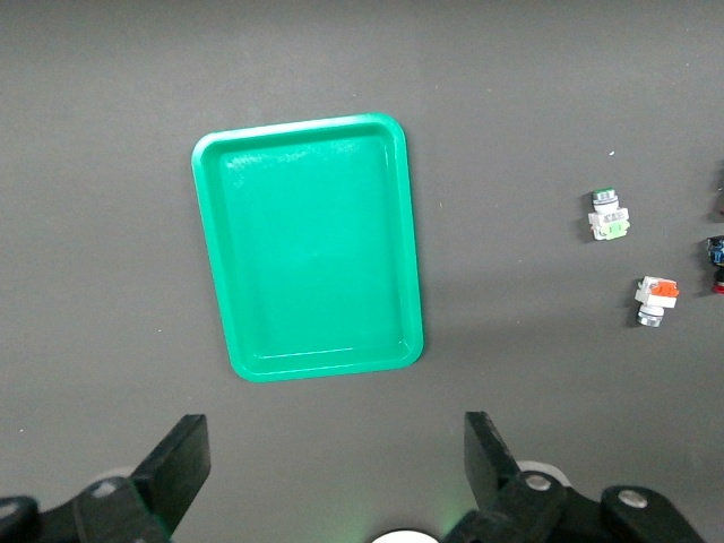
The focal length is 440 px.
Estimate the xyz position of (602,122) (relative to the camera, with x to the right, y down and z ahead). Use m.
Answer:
(0.300, -0.195, 0.551)

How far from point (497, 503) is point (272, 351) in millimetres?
551

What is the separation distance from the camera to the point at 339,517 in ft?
2.261

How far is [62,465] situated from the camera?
670 millimetres

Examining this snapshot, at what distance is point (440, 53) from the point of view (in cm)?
53.4

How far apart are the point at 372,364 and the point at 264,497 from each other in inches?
11.52

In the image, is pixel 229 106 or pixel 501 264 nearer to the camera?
pixel 229 106

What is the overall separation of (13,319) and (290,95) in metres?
0.502

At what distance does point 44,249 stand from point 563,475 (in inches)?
32.33

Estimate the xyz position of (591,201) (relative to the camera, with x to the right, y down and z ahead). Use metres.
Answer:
(0.298, -0.098, 0.575)

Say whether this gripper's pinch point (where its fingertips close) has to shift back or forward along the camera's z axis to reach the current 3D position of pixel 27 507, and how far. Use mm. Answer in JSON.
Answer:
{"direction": "back", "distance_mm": 66}

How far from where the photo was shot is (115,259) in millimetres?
595

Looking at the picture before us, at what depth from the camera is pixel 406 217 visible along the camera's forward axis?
551 mm

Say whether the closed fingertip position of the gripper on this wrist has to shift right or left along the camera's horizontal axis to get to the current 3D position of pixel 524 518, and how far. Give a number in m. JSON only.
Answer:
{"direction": "right", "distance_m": 0.044}

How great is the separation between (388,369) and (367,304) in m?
0.093

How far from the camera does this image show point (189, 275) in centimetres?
59.9

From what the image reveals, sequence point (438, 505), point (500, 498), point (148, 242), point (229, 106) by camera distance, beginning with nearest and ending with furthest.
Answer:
1. point (500, 498)
2. point (229, 106)
3. point (148, 242)
4. point (438, 505)

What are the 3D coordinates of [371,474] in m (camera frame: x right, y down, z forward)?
(0.009, 0.304, 0.671)

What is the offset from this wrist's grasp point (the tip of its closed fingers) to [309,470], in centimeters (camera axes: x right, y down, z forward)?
(-7.6, 23.5, 50.5)

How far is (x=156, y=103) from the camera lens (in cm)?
54.9

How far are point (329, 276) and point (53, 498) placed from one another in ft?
1.868

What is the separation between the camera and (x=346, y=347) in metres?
0.620

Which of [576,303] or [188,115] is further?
[576,303]

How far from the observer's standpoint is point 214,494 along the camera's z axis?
0.681 m

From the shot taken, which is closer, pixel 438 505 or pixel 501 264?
pixel 501 264

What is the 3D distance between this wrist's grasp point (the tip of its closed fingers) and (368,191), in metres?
0.442

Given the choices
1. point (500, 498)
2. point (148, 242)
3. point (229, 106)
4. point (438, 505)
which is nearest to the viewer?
point (500, 498)
